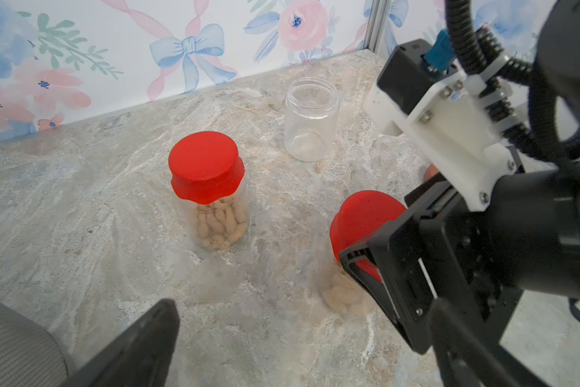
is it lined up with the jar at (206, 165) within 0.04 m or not No
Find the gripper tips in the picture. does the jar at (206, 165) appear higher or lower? Higher
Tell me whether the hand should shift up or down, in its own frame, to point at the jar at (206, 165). Down
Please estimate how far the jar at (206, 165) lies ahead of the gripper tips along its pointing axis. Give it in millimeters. Approximately 153 mm
